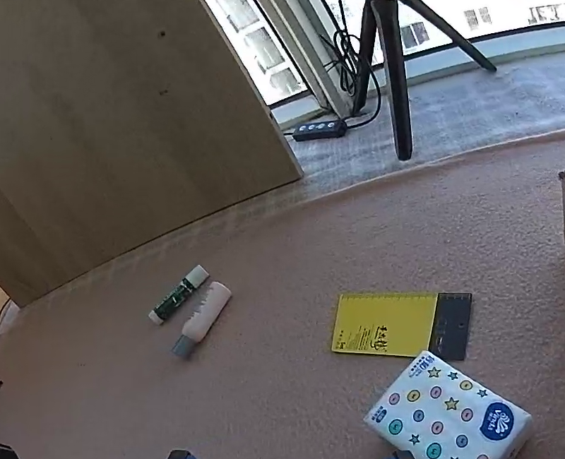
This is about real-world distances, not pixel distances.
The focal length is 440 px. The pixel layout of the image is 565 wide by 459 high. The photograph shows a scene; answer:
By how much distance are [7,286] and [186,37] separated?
0.52 meters

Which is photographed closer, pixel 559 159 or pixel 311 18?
pixel 559 159

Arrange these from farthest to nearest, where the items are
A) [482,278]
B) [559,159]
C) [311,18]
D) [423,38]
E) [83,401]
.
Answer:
1. [423,38]
2. [311,18]
3. [83,401]
4. [559,159]
5. [482,278]

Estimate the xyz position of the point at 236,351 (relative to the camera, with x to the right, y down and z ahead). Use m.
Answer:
(-0.036, 0.096, 0.335)

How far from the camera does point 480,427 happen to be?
0.18 meters

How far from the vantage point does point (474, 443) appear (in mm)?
174

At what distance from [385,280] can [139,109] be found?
0.32m

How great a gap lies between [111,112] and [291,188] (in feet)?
0.72

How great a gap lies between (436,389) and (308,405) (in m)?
0.10

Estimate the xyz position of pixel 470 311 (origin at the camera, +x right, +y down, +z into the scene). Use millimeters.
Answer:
(121, 48, 259)

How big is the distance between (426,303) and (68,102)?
0.43 meters

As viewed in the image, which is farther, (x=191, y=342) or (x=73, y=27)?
(x=73, y=27)

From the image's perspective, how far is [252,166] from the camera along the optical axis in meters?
0.47

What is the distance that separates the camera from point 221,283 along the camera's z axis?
0.41 meters

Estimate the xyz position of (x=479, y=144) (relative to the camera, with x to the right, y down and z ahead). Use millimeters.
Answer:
(180, -89, 376)

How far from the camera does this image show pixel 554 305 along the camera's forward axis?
0.23m

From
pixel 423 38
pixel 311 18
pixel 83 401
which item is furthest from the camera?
pixel 423 38

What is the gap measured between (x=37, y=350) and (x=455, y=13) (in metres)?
0.71

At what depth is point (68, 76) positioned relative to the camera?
0.43 metres

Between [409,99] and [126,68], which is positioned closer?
[126,68]

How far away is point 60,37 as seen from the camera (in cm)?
40.8

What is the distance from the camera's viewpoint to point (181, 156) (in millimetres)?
475

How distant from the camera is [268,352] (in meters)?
0.32
